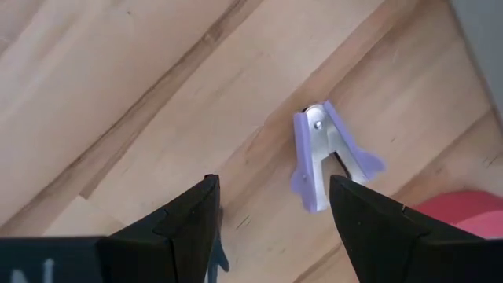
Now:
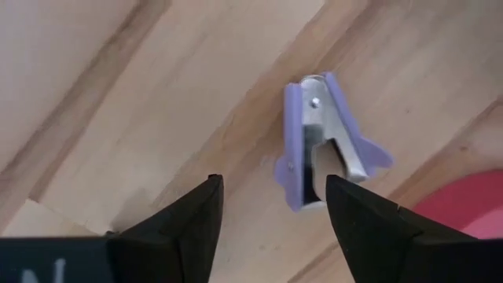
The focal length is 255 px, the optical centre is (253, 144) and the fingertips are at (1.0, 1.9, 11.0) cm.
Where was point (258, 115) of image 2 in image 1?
[274, 137]
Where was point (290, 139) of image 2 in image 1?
[302, 155]
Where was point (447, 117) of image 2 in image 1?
[425, 145]
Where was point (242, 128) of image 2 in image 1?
[260, 146]
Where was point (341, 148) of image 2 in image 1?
[342, 159]
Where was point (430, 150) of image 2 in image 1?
[412, 171]
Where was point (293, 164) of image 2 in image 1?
[305, 174]
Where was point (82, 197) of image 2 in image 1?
[123, 196]
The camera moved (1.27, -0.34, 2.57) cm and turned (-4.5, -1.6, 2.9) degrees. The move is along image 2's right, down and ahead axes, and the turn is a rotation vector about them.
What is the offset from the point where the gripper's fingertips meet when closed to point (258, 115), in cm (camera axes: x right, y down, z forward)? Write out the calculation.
Match in image 1: (274, 137)
Lens distortion: small
With the camera's turn undone = (274, 137) rotated by (4.5, 1.6, -2.9) degrees = (280, 116)
Disparity in x = 280 − 258 = 22 px
Pixels from centre = 280 − 253 = 27 px
Depth = (focal length × move right − pixels from centre × move ahead) / disparity = (255 × 1.27 − 27 × 2.57) / 22 = (323.85 − 69.39) / 22 = 254.46 / 22 = 11.6 cm
Right of the camera = (x − centre x) × depth / focal length = (258 − 253) × 11.6 / 255 = 0.2 cm
Down from the camera = (y − centre y) × depth / focal length = (115 − 144) × 11.6 / 255 = -1.3 cm
Offset = (right, down, depth) − fingertips = (0.2, -1.3, 11.6) − (1.0, 1.9, 11.0) = (-0.8, -3.2, 0.6) cm
Between the fingers? no
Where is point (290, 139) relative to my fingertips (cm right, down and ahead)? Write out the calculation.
Match in image 1: (302, 155)
Lens distortion: small
With the camera's turn undone = (302, 155) rotated by (4.5, 1.6, -2.9) degrees = (309, 132)
Disparity in x = 309 − 290 = 19 px
Pixels from centre = 309 − 253 = 56 px
Depth = (focal length × move right − pixels from centre × move ahead) / disparity = (255 × 1.27 − 56 × 2.57) / 19 = (323.85 − 143.92) / 19 = 179.93 / 19 = 9.5 cm
Right of the camera = (x − centre x) × depth / focal length = (290 − 253) × 9.5 / 255 = 1.4 cm
Down from the camera = (y − centre y) × depth / focal length = (139 − 144) × 9.5 / 255 = -0.2 cm
Offset = (right, down, depth) − fingertips = (1.4, -0.2, 9.5) − (1.0, 1.9, 11.0) = (0.4, -2.1, -1.5) cm
Between the fingers? no
